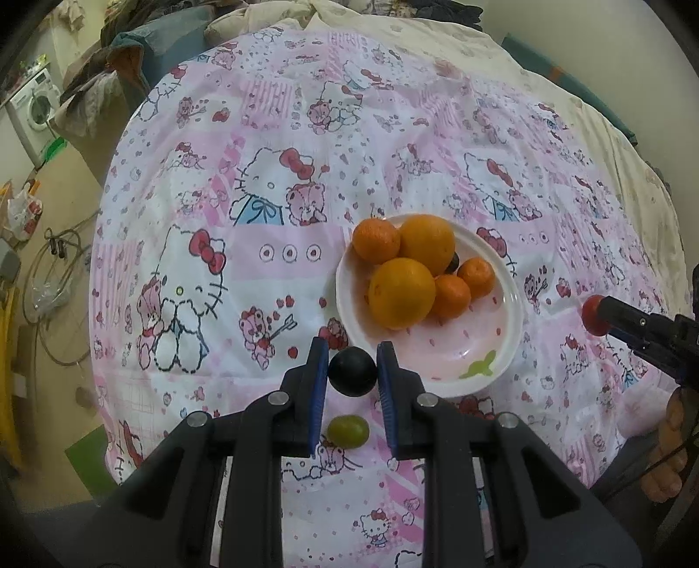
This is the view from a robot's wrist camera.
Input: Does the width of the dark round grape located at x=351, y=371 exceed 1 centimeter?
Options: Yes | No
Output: Yes
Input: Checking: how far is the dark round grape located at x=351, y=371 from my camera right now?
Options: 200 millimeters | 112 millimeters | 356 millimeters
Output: 112 millimeters
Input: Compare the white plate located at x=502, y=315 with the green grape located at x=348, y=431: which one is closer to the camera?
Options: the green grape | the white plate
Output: the green grape
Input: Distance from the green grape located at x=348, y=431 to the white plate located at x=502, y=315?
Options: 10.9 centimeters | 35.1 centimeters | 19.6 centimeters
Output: 19.6 centimeters
